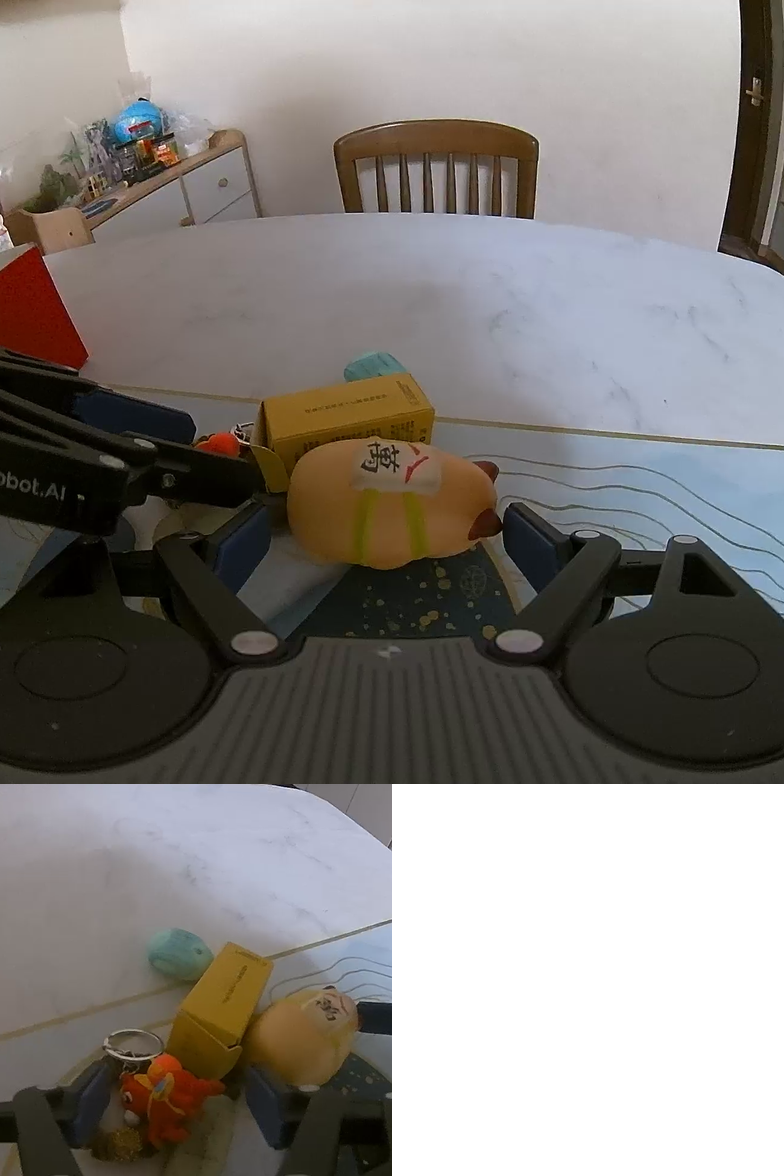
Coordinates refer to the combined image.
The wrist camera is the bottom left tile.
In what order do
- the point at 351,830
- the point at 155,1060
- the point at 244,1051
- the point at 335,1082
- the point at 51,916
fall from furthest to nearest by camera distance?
the point at 351,830 → the point at 51,916 → the point at 335,1082 → the point at 244,1051 → the point at 155,1060

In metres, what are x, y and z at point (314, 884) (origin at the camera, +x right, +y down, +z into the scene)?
(0.110, -0.088, 0.358)

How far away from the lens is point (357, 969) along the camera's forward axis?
0.954 ft

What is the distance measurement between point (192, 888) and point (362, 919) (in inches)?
6.18

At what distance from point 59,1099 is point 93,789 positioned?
1.196 feet

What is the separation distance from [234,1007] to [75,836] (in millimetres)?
216

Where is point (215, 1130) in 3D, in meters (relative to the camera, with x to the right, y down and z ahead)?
(0.009, 0.063, 0.163)

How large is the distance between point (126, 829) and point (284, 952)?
0.580 ft

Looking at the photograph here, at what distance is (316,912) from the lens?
0.326 meters

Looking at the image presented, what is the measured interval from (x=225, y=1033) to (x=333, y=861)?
302 mm

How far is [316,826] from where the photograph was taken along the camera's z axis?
1.492 ft

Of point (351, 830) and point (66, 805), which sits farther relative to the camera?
point (351, 830)

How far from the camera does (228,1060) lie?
0.590ft

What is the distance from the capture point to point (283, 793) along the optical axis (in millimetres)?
506

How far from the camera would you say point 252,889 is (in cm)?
32.3

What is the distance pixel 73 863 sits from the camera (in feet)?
0.949

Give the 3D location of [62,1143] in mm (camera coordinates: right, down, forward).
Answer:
(-26, 32, 73)

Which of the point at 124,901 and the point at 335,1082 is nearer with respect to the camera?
the point at 335,1082

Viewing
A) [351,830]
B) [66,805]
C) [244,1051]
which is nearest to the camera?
[244,1051]

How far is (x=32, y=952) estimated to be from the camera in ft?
0.740

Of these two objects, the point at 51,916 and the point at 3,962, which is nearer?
the point at 3,962

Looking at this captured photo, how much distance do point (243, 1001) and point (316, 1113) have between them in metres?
0.107

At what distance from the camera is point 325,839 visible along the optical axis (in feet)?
1.425
